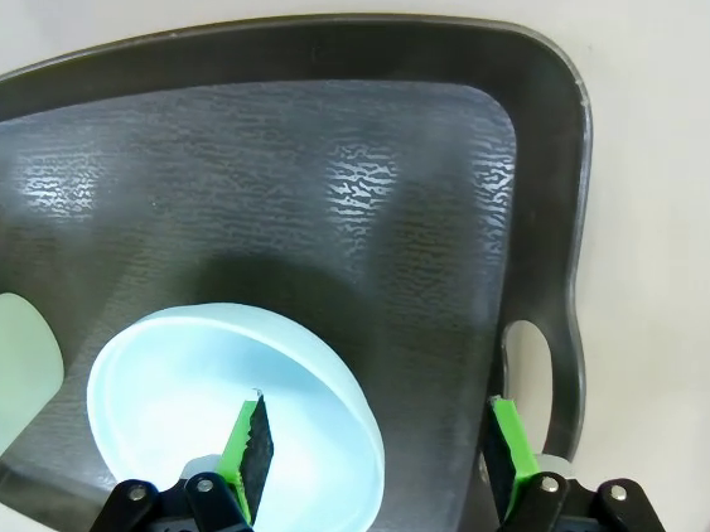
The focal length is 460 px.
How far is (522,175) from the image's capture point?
0.500 ft

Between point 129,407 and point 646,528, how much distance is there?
17.1 centimetres

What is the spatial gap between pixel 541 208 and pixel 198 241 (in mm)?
132

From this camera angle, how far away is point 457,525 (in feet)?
0.69

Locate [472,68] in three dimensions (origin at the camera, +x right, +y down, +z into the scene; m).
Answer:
(0.038, -0.065, 0.138)

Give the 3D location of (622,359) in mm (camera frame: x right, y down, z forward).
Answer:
(117, 40, 175)

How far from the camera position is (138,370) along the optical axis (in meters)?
0.15

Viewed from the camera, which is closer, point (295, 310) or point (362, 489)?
point (362, 489)

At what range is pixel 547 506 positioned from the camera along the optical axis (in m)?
0.09

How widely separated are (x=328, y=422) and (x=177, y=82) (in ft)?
0.46

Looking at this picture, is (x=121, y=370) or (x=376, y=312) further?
(x=376, y=312)

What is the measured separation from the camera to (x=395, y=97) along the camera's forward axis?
6.05 inches

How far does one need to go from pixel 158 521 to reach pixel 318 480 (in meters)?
0.09

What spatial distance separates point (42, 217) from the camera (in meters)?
0.19

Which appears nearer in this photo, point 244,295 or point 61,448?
point 244,295

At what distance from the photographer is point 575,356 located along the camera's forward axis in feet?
0.47

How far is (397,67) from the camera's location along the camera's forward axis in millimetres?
143

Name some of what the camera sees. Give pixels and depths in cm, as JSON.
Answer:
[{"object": "tray", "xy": [378, 204], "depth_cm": 16.7}, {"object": "bowl", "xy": [203, 406], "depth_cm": 16.8}]
